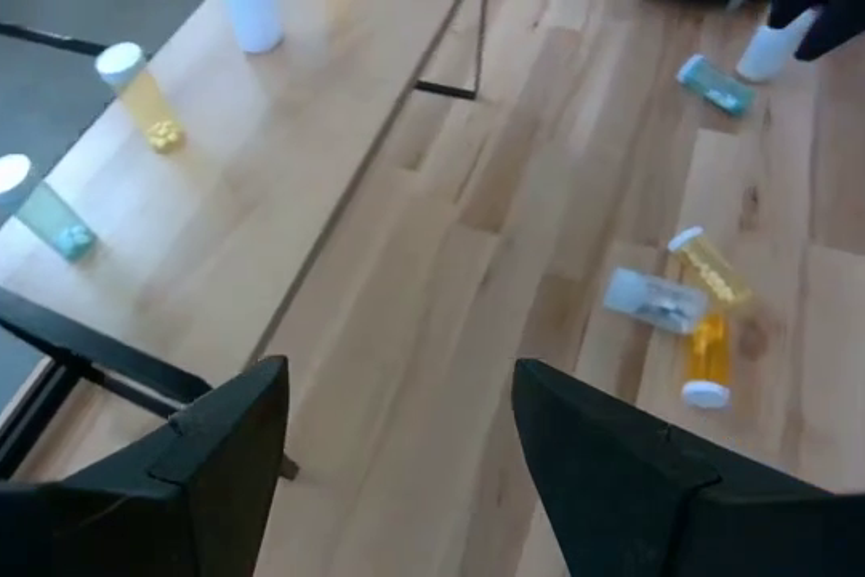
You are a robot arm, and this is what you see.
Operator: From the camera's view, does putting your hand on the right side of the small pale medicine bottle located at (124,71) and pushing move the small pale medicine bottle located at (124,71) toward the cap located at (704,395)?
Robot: No.
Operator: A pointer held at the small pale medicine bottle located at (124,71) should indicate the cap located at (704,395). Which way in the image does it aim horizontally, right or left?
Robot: Right.
